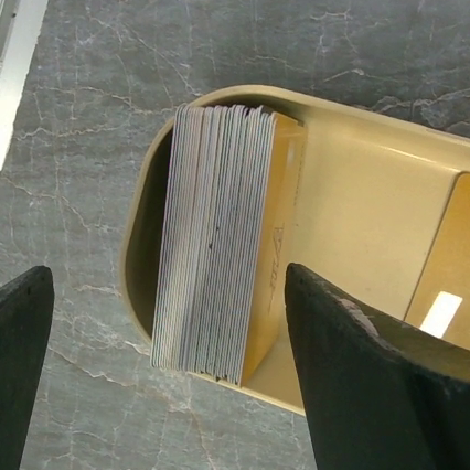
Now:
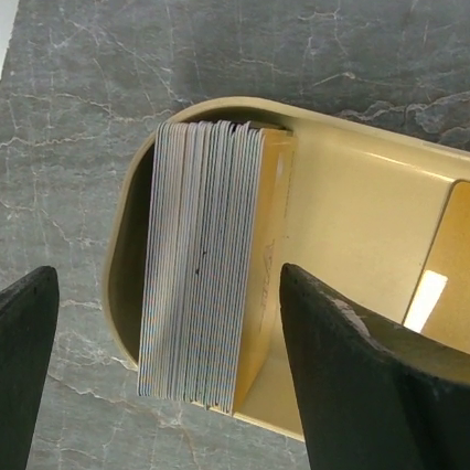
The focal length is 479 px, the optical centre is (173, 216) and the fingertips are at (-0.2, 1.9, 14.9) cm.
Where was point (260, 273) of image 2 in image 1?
[270, 254]
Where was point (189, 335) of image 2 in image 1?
[200, 315]
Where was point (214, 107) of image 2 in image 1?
[230, 94]
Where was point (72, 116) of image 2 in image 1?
[94, 108]
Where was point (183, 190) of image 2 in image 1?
[199, 171]
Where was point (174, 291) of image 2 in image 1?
[187, 274]
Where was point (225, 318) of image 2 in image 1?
[235, 295]
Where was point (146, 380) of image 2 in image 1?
[158, 361]
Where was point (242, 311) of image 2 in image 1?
[251, 288]
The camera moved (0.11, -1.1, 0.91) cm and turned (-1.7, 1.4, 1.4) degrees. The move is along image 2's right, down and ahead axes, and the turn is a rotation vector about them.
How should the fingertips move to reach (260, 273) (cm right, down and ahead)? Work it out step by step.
In image 1: (270, 254)
Lens distortion: small
With the camera's turn undone = (270, 254) rotated by (1.7, -1.4, -1.4) degrees = (258, 237)
Parallax in y = 237 − 273 = -36 px
Pixels from centre = 237 − 216 = 21 px
Depth = (focal length × move down − pixels from centre × move ahead) ÷ parallax = (479 × (-1.1) − 21 × 0.91) ÷ (-36) = (-526.9 − 19.11) ÷ (-36) = -546.01 ÷ (-36) = 15.2 cm
Right of the camera = (x − centre x) × depth ÷ focal length = (260 − 173) × 15.2 ÷ 479 = 2.8 cm
Down from the camera = (y − centre y) × depth ÷ focal length = (273 − 216) × 15.2 ÷ 479 = 1.8 cm
Offset = (right, down, depth) − fingertips = (2.8, 1.8, 15.2) − (-0.2, 1.9, 14.9) = (3.0, -0.1, 0.3) cm
Would closing now pinch that exact spot? maybe
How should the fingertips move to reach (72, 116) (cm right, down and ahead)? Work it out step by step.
In image 1: (94, 108)
Lens distortion: small
With the camera's turn undone = (94, 108) rotated by (1.7, -1.4, -1.4) degrees = (78, 95)
Parallax in y = 95 − 116 = -21 px
Pixels from centre = 95 − 216 = -121 px
Depth = (focal length × move down − pixels from centre × move ahead) ÷ parallax = (479 × (-1.1) − (-121) × 0.91) ÷ (-21) = (-526.9 − (-110.11)) ÷ (-21) = -416.79 ÷ (-21) = 19.8 cm
Right of the camera = (x − centre x) × depth ÷ focal length = (72 − 173) × 19.8 ÷ 479 = -4.2 cm
Down from the camera = (y − centre y) × depth ÷ focal length = (116 − 216) × 19.8 ÷ 479 = -4.1 cm
Offset = (right, down, depth) − fingertips = (-4.2, -4.1, 19.8) − (-0.2, 1.9, 14.9) = (-4.0, -6.0, 4.9) cm
Would closing now pinch that exact spot? no
